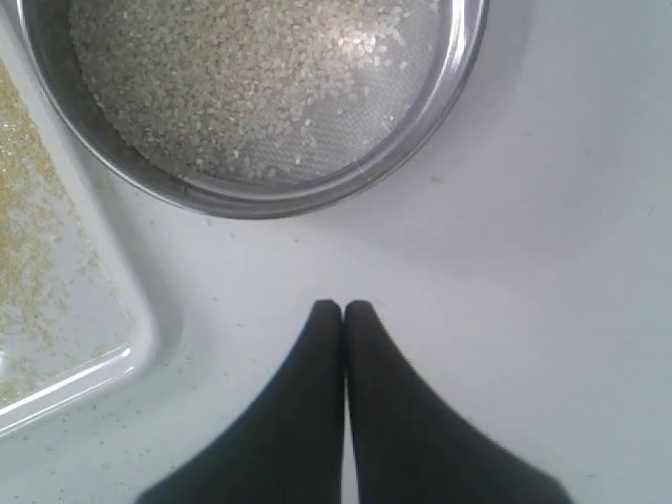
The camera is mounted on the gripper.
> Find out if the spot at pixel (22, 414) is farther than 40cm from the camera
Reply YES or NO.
NO
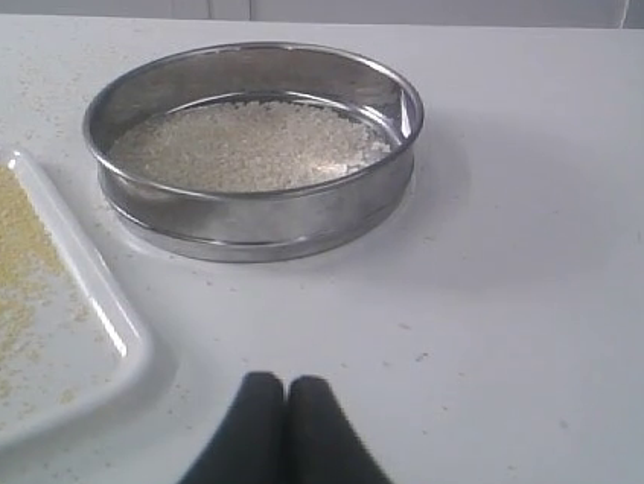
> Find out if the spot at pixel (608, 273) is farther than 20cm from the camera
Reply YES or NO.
YES
